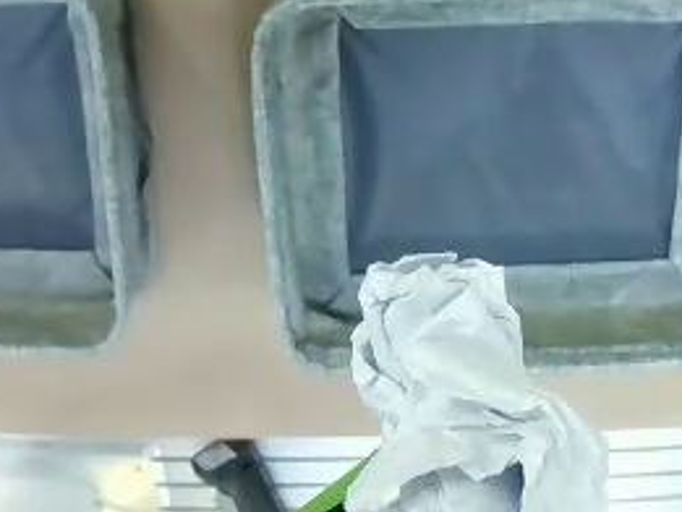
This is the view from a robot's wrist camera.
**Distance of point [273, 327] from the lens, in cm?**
62.5

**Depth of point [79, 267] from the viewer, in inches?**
23.6

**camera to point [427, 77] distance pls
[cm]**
54.0

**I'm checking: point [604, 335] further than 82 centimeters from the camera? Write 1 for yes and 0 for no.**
0

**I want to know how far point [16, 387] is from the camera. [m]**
0.660

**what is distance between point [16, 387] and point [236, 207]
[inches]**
8.8

